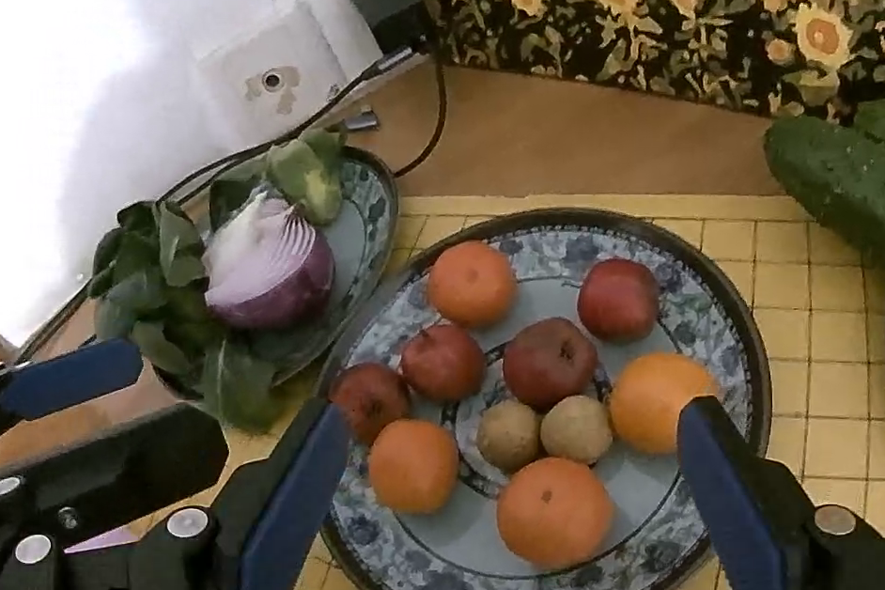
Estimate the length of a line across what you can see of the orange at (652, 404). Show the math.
Actual span: about 3.4 cm
Endpoints: (622, 439), (692, 359)
Apparent span = sqrt((692 - 622)^2 + (439 - 359)^2) = 106 px
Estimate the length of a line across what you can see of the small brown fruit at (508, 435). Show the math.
Actual span: about 2.3 cm
Endpoints: (481, 452), (539, 417)
Apparent span = sqrt((539 - 481)^2 + (452 - 417)^2) = 68 px
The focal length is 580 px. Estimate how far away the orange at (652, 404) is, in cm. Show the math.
Depth = focal length * actual span / apparent span = 580 * 3.4 / 106 = 18.6 cm
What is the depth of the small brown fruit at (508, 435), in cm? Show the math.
Depth = focal length * actual span / apparent span = 580 * 2.3 / 68 = 19.6 cm
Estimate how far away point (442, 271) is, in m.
0.226
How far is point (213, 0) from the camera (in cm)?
33.2
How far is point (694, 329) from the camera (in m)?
0.206
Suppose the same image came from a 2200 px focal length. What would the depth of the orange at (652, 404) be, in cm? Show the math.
Depth = focal length * actual span / apparent span = 2200 * 3.4 / 106 = 70.6 cm
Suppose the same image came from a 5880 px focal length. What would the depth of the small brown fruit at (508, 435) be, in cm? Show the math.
Depth = focal length * actual span / apparent span = 5880 * 2.3 / 68 = 198.9 cm
